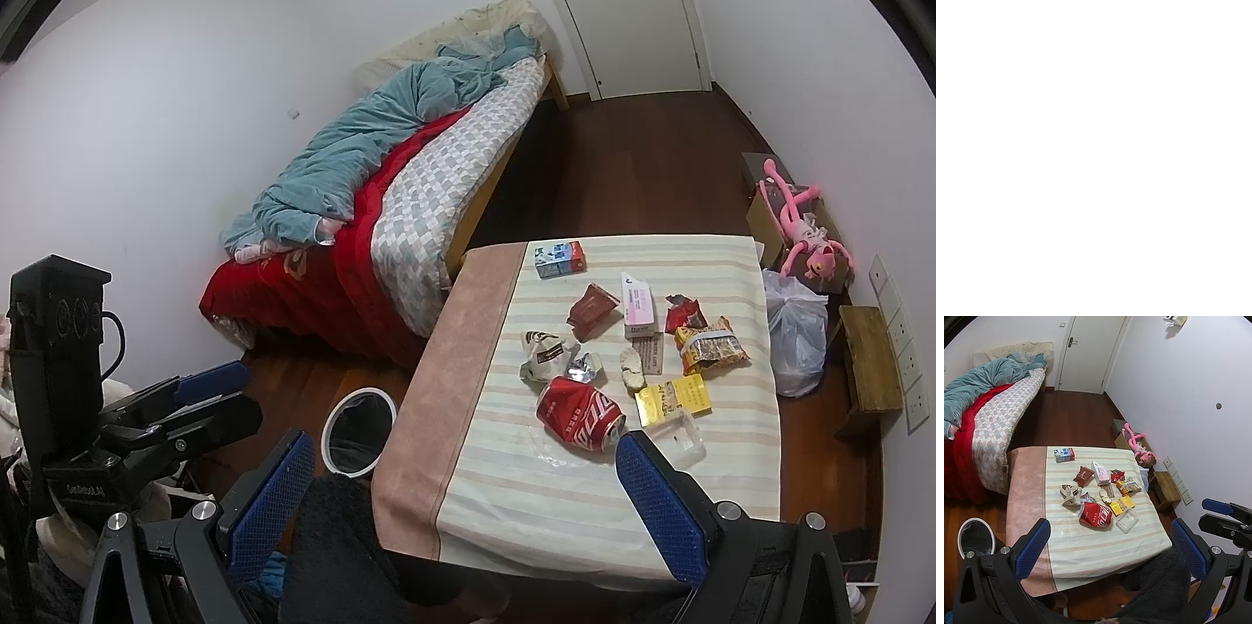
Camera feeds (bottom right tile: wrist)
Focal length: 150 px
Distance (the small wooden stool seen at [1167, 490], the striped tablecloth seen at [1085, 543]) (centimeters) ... 82.8
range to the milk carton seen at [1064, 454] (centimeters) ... 64.8
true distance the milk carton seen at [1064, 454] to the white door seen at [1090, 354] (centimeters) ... 233.1
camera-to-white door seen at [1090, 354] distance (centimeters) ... 193.5
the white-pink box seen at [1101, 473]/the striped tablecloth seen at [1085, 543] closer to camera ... striped tablecloth
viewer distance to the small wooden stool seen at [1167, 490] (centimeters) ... 102.6
